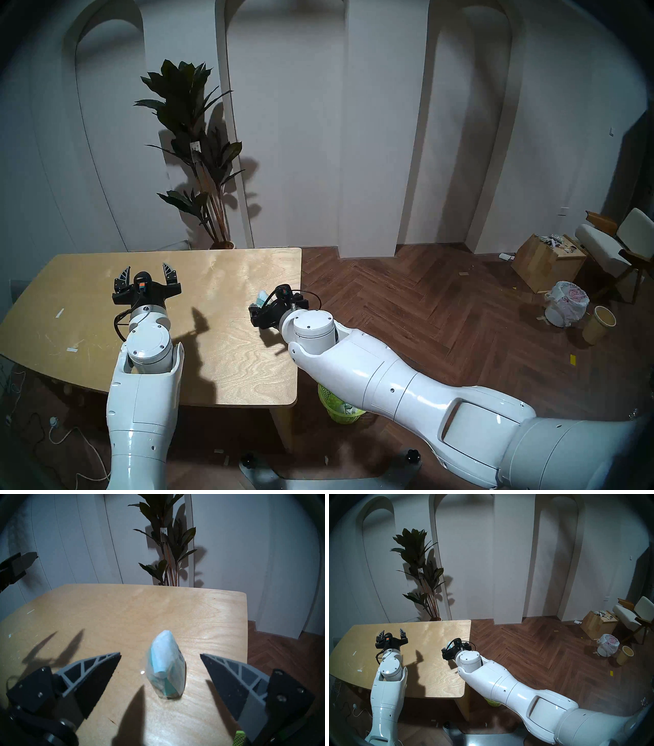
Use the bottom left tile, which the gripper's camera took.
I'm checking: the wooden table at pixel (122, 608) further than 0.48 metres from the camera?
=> no
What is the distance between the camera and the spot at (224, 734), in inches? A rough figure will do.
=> around 4 inches
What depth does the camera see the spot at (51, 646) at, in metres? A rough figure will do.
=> around 0.24 metres
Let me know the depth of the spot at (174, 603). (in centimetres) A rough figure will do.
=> around 33 centimetres
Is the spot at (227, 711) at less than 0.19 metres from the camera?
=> yes
